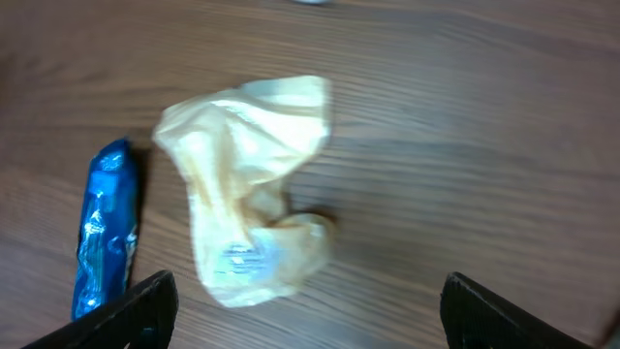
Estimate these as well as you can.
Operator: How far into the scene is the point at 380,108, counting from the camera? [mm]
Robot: 262 millimetres
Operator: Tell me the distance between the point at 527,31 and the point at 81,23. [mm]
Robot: 407 millimetres
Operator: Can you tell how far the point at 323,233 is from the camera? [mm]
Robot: 248 millimetres
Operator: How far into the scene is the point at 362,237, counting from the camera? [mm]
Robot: 265 millimetres
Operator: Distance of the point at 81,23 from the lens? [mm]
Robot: 315 millimetres
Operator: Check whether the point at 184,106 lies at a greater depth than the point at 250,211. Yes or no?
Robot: Yes
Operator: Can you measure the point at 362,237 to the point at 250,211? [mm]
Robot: 97 millimetres
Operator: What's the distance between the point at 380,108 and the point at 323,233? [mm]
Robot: 113 millimetres
